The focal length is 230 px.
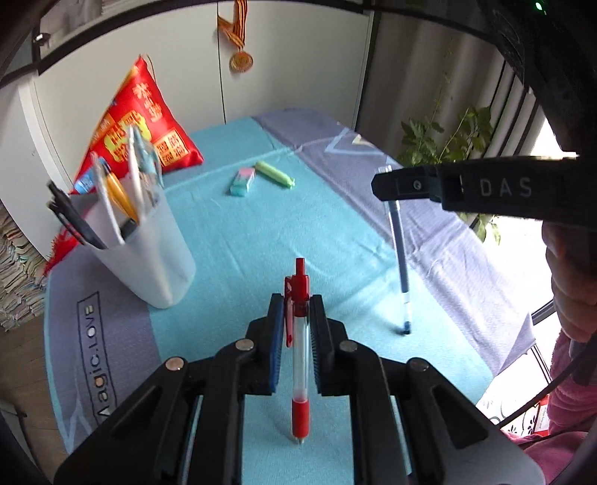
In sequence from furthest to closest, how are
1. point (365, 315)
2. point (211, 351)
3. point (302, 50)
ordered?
point (302, 50) > point (365, 315) > point (211, 351)

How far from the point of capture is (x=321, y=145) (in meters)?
0.356

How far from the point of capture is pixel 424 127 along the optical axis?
1.622 feet

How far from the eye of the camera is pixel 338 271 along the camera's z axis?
214 mm

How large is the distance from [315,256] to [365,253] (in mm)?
52

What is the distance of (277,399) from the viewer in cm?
14.1

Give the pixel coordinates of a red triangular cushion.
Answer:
[138, 123]

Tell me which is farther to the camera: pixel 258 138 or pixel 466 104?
pixel 466 104

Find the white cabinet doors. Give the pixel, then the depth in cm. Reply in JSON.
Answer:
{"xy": [291, 60], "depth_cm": 52.3}

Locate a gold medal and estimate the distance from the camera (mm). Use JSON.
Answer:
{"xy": [241, 60], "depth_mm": 450}

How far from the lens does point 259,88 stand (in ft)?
1.827

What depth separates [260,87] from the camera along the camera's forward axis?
554mm

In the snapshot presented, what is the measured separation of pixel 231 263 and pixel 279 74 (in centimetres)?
62.1

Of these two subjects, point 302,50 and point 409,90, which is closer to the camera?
point 302,50

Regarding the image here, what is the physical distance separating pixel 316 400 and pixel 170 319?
0.141 m

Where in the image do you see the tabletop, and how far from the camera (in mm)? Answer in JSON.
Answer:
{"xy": [440, 231], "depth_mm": 254}

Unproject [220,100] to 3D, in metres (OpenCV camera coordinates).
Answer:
(-0.224, -0.402, 0.526)

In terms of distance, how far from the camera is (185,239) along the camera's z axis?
22.8 centimetres

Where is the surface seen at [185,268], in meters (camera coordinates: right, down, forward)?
(-0.101, 0.022, 0.184)

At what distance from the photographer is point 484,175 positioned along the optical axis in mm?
50
